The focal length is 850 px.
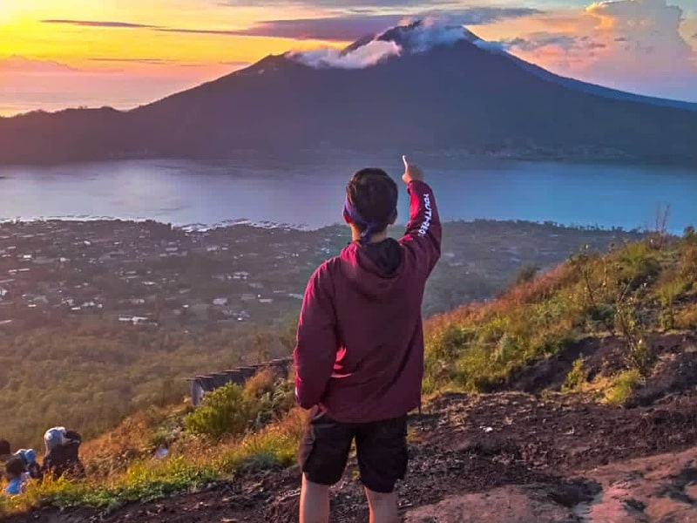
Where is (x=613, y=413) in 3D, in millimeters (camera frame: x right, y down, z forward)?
(1583, 907, 5070)

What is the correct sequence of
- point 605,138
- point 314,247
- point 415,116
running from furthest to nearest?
point 415,116
point 605,138
point 314,247

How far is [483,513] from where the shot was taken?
3.55 m

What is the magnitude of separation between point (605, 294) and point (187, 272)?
4555cm

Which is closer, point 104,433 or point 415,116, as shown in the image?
point 104,433

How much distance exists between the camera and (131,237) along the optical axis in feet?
204

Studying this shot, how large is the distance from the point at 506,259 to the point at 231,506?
3703cm

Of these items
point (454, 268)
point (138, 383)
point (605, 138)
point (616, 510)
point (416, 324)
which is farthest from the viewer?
point (605, 138)

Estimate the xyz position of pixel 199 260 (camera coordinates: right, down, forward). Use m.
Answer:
(-9.52, -0.08, 54.44)

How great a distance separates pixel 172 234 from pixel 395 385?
202ft

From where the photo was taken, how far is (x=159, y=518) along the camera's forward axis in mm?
4051

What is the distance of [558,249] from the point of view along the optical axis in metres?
38.1

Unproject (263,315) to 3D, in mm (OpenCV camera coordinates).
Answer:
(-3903, 2462, 39031)

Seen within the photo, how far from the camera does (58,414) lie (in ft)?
72.7

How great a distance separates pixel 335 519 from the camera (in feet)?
12.4

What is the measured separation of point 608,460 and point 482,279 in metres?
29.4

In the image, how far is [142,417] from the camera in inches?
478

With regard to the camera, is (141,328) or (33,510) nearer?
(33,510)

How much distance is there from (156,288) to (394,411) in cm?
5003

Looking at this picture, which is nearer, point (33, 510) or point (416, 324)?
point (416, 324)

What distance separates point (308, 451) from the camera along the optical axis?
3.02 m

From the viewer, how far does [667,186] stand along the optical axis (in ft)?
160

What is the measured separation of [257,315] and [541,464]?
3524 cm
